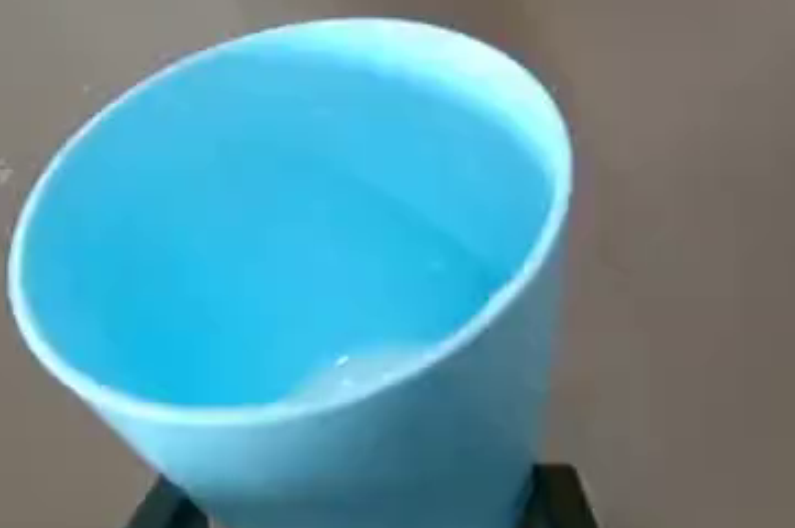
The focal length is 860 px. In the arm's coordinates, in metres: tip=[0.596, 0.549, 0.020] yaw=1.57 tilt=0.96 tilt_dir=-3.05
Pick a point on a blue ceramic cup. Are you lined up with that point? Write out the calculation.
Blue ceramic cup: pixel (355, 302)
Spot straight below the gripper: (387, 526)
Gap right in the picture ≈ 0.001 m
Gap up in the picture ≈ 0.022 m
Picture right, in the arm's axes = (cos(yaw), sin(yaw)) = (cos(1.57), sin(1.57)) = (0.001, 1.000)
Picture up, in the arm's axes = (-sin(yaw), cos(yaw)) = (-1.000, 0.001)
Move = gap right × picture right + gap up × picture up = 0.001 × (0.001, 1.000) + 0.022 × (-1.000, 0.001) = (-0.022, 0.001) m
Target = tip + move = (0.596, 0.549) + (-0.022, 0.001) = (0.574, 0.550) m
Length of the move = √((-0.022)² + 0.001²) = 0.022 m
Lined up (within 0.02 m)? 0.022 ≥ 0.02, so no
